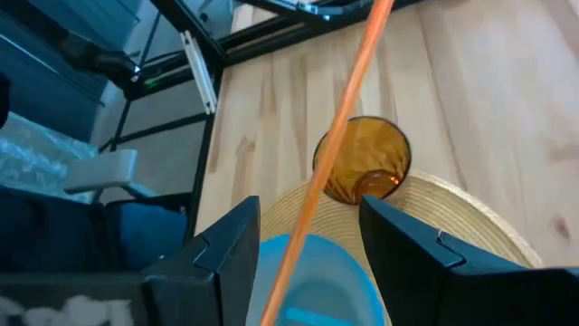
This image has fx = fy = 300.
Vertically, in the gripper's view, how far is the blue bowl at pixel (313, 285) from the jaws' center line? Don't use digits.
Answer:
down: twenty centimetres
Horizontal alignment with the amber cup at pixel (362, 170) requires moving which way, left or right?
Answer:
right
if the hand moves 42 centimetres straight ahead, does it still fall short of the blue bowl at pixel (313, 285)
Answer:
no
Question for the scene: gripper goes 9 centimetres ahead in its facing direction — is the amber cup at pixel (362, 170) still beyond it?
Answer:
yes
